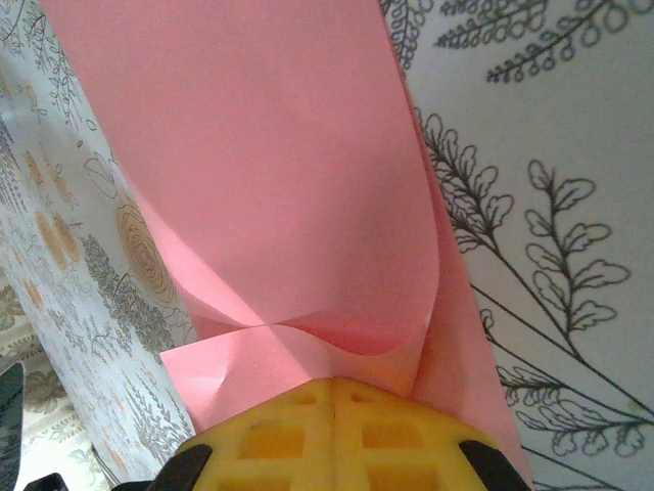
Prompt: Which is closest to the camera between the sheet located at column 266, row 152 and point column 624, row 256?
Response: point column 624, row 256

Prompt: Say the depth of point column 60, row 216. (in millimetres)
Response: about 208mm

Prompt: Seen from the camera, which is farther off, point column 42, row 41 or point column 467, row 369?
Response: point column 42, row 41

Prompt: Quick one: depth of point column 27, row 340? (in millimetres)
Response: about 576mm

